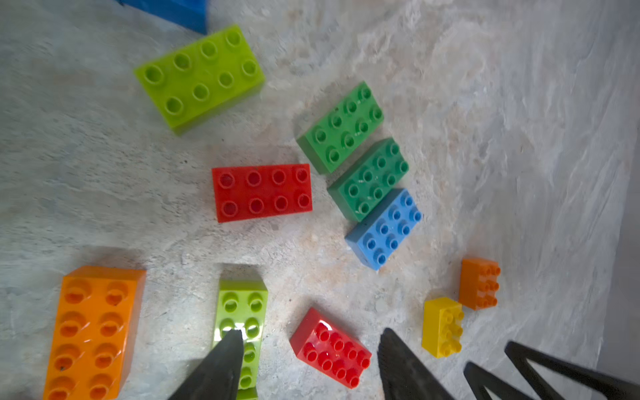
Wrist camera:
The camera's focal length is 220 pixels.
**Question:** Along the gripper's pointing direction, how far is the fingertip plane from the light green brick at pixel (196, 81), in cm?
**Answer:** 8 centimeters

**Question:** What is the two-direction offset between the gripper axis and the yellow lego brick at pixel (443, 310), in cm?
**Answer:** 13 centimeters right, 9 centimeters down

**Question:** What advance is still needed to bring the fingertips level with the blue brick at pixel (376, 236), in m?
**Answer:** 0.09 meters

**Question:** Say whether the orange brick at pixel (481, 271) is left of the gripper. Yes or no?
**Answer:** no

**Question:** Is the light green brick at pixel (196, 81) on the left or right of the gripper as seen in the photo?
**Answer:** left

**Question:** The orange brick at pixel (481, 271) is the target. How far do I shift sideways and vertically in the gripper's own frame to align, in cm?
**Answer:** 18 centimeters right, 7 centimeters down

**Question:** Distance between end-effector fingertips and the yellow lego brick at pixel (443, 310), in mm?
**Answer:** 181 millimeters

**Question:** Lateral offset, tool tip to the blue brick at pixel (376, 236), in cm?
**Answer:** 5 centimeters right

